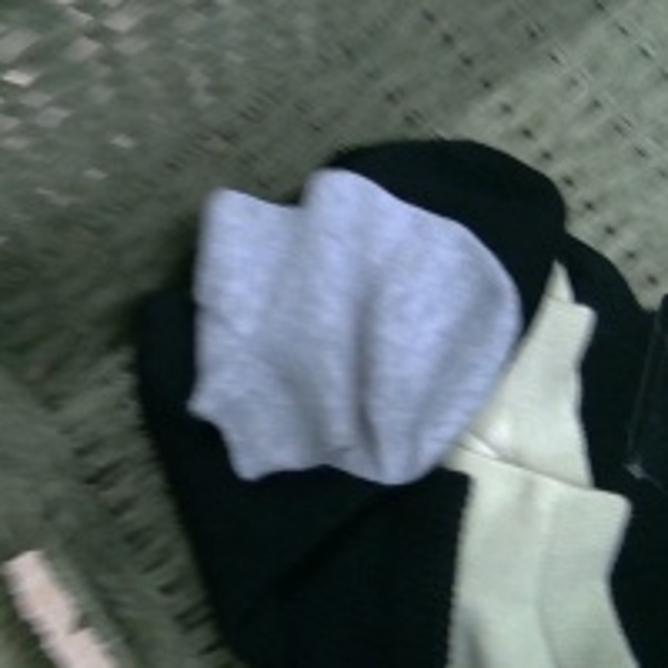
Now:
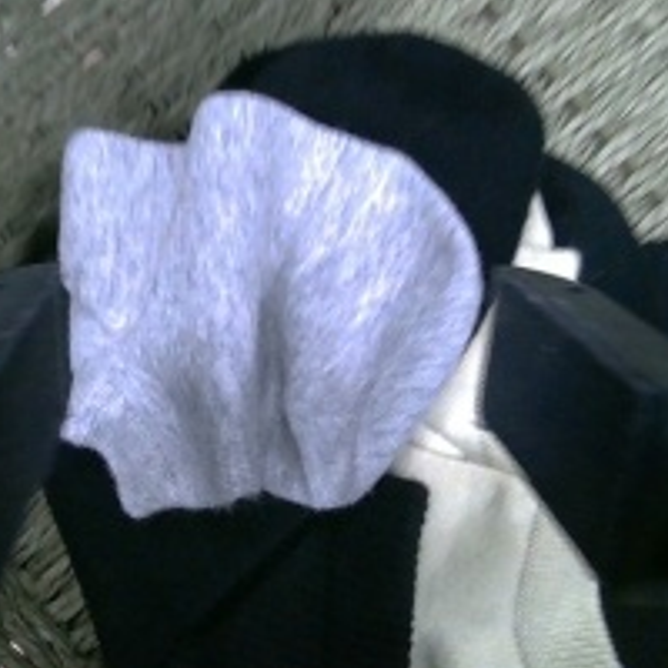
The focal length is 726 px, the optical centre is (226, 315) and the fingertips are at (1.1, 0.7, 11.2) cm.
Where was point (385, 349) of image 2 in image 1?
[445, 366]
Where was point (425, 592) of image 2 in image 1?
[466, 570]
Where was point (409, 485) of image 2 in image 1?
[459, 477]
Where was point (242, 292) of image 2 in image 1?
[346, 308]
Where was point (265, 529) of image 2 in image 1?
[344, 496]
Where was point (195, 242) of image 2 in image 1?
[311, 270]
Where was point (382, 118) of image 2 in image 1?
[447, 199]
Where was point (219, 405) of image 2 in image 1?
[327, 386]
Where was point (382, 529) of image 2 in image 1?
[435, 509]
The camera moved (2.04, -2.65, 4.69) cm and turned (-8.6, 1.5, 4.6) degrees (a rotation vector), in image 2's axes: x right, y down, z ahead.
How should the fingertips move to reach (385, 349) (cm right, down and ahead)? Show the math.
Same point in image 1: (445, 366)
Lens distortion: small
Without the rotation = (445, 366) rotated by (8.6, -1.5, -4.6) degrees = (424, 240)
Parallax in y = 240 - 349 = -109 px
Pixels from centre = 240 - 315 = -75 px
Depth = (focal length * move down - pixels from centre * move ahead) / parallax = (726 * (-2.65) - (-75) * 4.69) / (-109) = (-1923.9 - (-351.75)) / (-109) = -1572.15 / (-109) = 14.4 cm
Right of the camera = (x - centre x) * depth / focal length = (385 - 226) * 14.4 / 726 = 3.2 cm
Down from the camera = (y - centre y) * depth / focal length = (349 - 315) * 14.4 / 726 = 0.7 cm
Offset = (right, down, depth) - fingertips = (3.2, 0.7, 14.4) - (1.1, 0.7, 11.2) = (2.1, 0.0, 3.2) cm
If I closed now, would that point be between the fingertips? no
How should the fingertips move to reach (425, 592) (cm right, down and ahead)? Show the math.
Same point in image 1: (466, 570)
Lens distortion: small
Without the rotation = (466, 570) rotated by (8.6, -1.5, -4.6) degrees = (451, 433)
Parallax in y = 433 - 592 = -159 px
Pixels from centre = 433 - 315 = 118 px
Depth = (focal length * move down - pixels from centre * move ahead) / parallax = (726 * (-2.65) - 118 * 4.69) / (-159) = (-1923.9 - 553.42) / (-159) = -2477.32 / (-159) = 15.6 cm
Right of the camera = (x - centre x) * depth / focal length = (425 - 226) * 15.6 / 726 = 4.3 cm
Down from the camera = (y - centre y) * depth / focal length = (592 - 315) * 15.6 / 726 = 6.0 cm
Offset = (right, down, depth) - fingertips = (4.3, 6.0, 15.6) - (1.1, 0.7, 11.2) = (3.2, 5.3, 4.4) cm
If I closed now, would that point be between the fingertips? no
